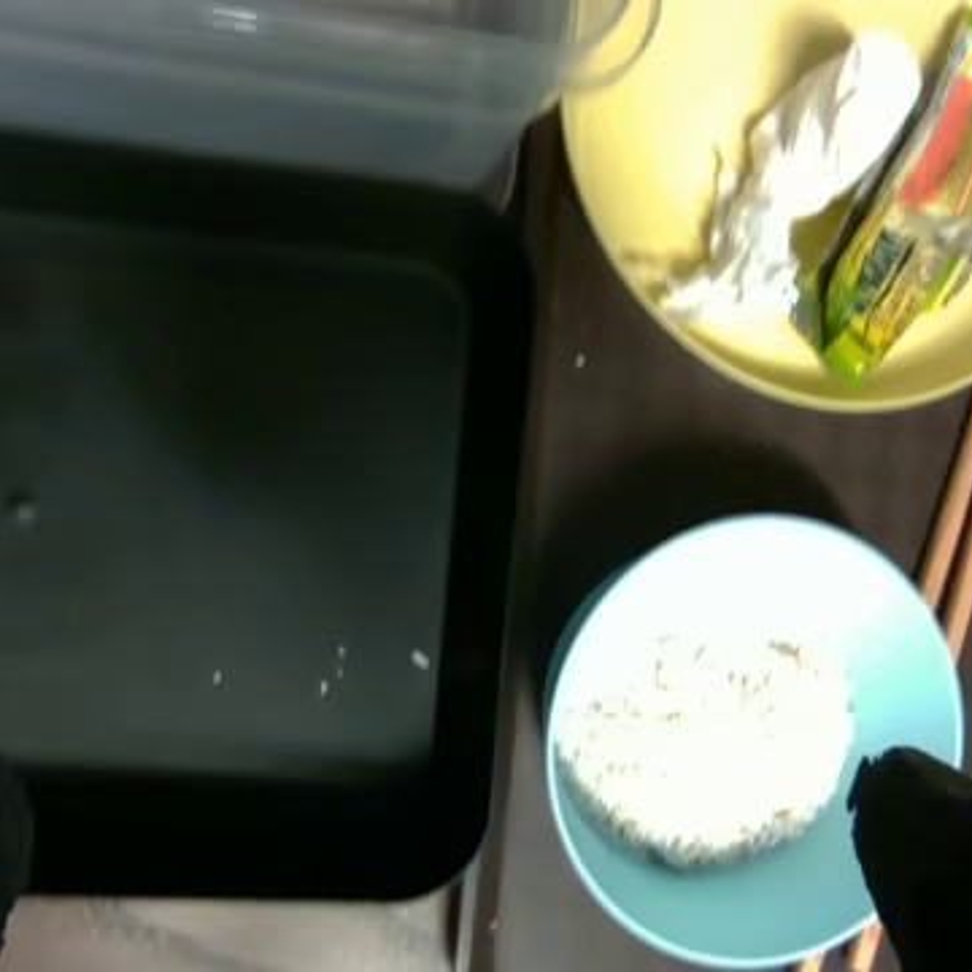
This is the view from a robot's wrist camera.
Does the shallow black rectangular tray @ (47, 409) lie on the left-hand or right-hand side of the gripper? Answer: left
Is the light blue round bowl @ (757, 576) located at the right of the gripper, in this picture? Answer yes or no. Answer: yes
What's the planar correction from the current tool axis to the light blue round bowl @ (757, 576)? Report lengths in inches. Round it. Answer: right by 4 in, down by 3 in
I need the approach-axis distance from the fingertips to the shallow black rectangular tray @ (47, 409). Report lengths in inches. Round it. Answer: 6 in
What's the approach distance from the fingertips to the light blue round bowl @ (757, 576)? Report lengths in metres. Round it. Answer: 0.17 m
